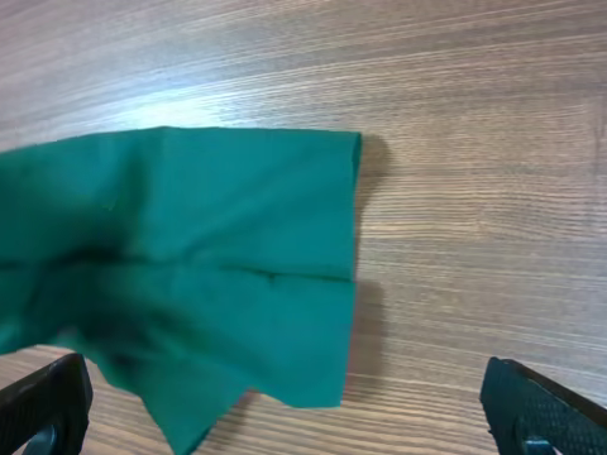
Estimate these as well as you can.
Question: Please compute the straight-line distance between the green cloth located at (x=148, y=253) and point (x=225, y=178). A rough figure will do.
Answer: roughly 12 cm

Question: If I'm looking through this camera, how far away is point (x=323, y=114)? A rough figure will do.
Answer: Close to 36 cm.

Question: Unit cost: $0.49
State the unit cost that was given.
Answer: The unit cost is $0.49.

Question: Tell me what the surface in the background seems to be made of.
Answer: Wood or wood-look material

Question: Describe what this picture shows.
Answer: A creased green cloth lies on a brown wood-grain surface, with two dark gripper fingers visible at the bottom corners.

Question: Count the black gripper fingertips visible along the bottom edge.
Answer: Two fingertips

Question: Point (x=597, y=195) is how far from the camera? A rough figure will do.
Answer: It's about 29 cm away.

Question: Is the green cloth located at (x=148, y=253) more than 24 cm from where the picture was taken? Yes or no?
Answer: Yes

